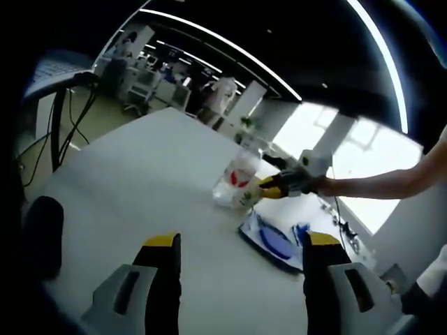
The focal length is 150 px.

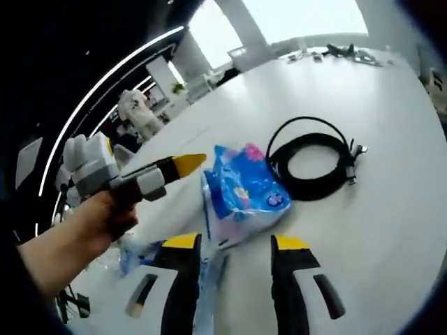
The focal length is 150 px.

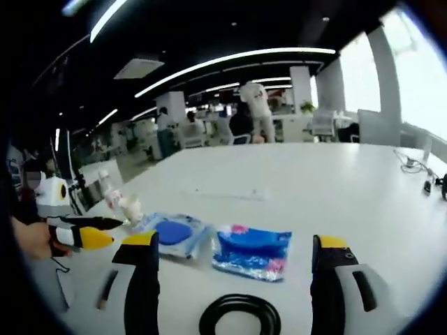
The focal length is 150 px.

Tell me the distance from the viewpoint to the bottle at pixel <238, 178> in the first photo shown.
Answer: 30.9 cm
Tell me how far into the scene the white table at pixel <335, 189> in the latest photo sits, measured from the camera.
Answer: 36.4 cm
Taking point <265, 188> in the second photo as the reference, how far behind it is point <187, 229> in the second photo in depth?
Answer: 3.2 cm
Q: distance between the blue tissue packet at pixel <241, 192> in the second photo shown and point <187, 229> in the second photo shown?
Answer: 10.2 cm
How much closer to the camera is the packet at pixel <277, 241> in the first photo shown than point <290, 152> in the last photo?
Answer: 40.2 cm
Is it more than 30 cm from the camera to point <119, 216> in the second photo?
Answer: no
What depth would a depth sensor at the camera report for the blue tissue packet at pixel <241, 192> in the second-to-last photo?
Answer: 15.9 cm
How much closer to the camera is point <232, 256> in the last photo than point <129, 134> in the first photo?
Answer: 9.7 cm
